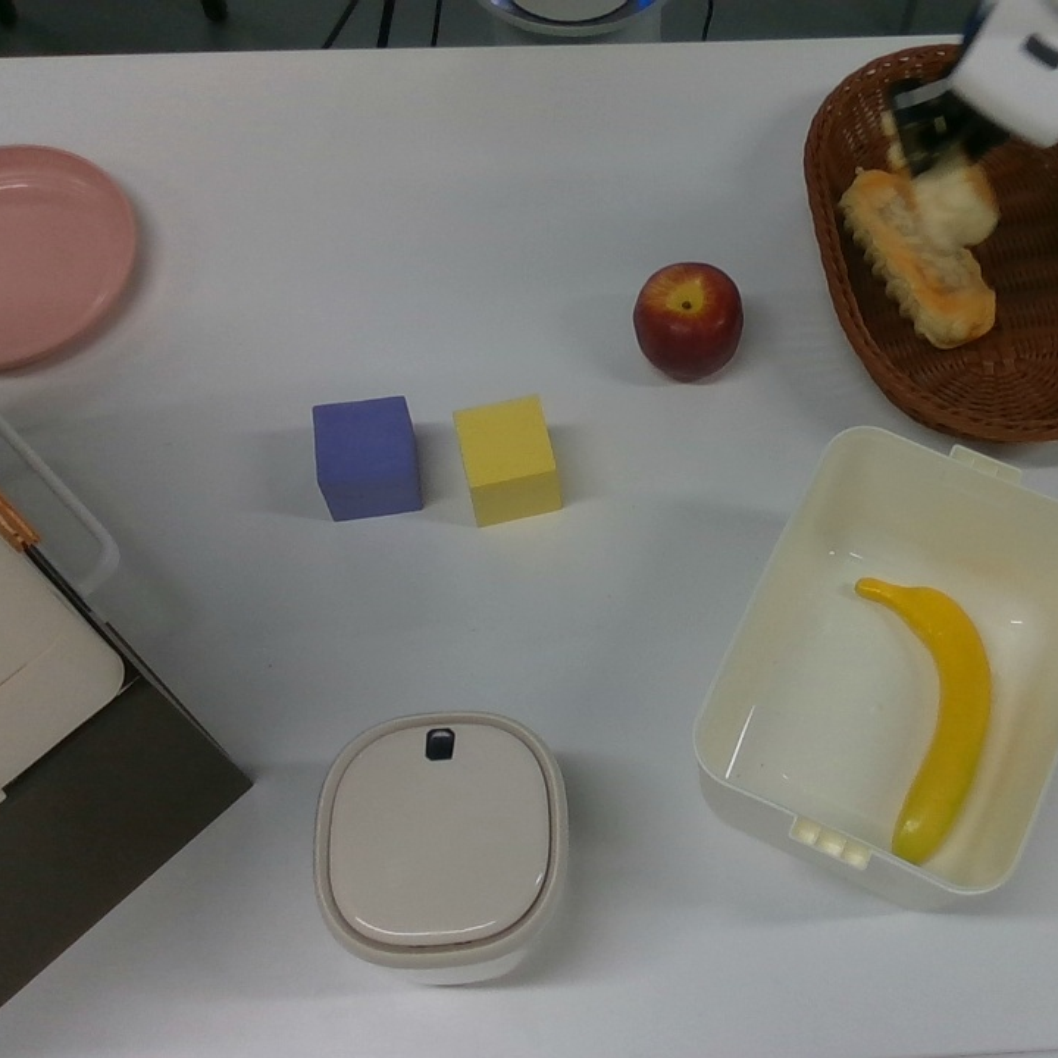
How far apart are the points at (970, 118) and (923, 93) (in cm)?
3.4
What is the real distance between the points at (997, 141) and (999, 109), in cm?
18.3
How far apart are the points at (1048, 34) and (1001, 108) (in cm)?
4.1
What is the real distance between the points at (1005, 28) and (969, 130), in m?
0.14
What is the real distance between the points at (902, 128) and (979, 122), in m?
0.04
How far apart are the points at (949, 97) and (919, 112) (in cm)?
2.3
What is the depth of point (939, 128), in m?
0.80
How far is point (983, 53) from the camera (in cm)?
65.0
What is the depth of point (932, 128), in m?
0.82
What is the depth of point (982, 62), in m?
0.65
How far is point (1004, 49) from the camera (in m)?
0.65
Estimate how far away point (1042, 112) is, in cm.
65.2
